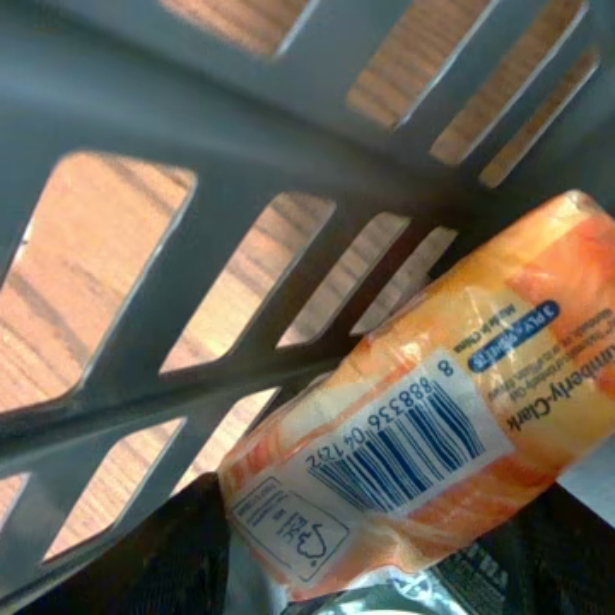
**Question:** If the gripper drifted off the barcode at column 421, row 467 and ended up over the orange packet at column 542, row 342, which way did it drift, right or left?
**Answer:** Right.

**Question:** In normalised coordinates running from -1 at the left edge to +1 at the right edge, is the orange packet at column 542, row 342's horizontal coordinate positive or negative?
**Answer:** Positive.

**Question:** Pulling the barcode at column 421, row 467 toward the side edge of the photo it's farthest from: left or right?
**Answer:** Left.

